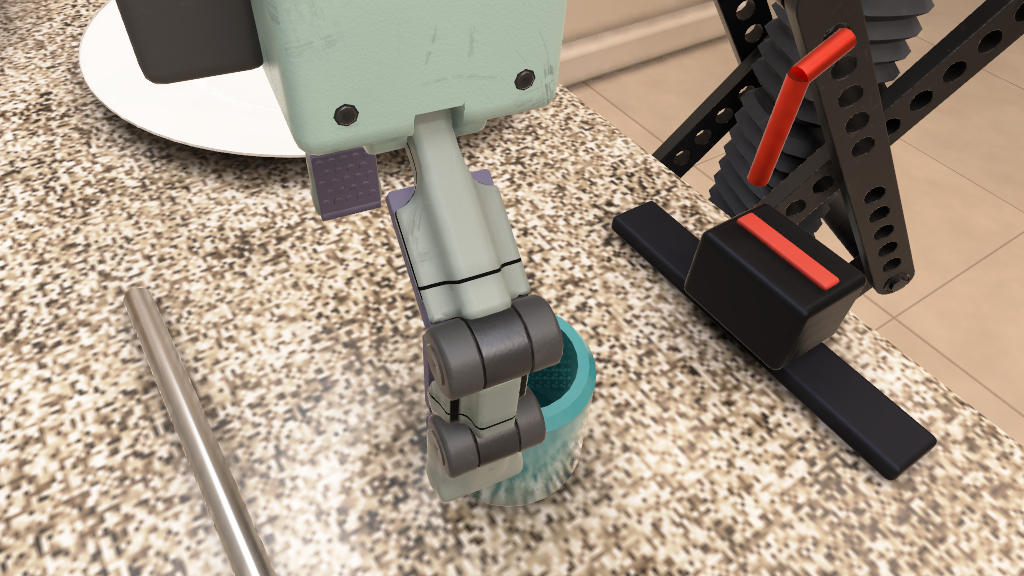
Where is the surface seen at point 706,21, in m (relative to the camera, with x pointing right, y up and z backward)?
(0.656, 0.899, -2.351)

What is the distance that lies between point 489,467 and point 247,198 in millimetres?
270

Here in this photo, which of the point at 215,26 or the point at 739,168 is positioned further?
the point at 739,168

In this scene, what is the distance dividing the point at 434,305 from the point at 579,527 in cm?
16.2

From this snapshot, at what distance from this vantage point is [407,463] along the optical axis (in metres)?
0.28

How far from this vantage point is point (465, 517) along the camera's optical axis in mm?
264

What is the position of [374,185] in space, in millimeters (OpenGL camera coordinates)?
(-49, 37, -251)

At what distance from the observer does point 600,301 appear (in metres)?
0.34

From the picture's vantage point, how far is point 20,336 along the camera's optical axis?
30.9cm

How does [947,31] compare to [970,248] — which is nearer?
[970,248]

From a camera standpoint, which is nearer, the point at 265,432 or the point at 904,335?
the point at 265,432

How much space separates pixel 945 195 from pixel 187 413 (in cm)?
212.8

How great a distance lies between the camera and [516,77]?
0.423 ft

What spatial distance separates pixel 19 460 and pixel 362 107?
0.24 metres

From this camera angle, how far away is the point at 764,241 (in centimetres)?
30.3

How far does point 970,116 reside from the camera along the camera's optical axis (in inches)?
86.91

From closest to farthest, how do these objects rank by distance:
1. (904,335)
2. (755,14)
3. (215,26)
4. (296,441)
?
(215,26)
(296,441)
(755,14)
(904,335)

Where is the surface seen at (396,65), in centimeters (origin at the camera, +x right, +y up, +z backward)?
(-1.9, 3.7, -11.7)

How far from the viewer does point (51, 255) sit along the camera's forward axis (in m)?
0.34

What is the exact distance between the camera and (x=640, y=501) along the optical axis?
27.3 centimetres

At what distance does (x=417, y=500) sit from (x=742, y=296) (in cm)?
16.1

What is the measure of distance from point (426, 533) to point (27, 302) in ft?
0.72

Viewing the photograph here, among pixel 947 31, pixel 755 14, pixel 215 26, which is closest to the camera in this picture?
pixel 215 26
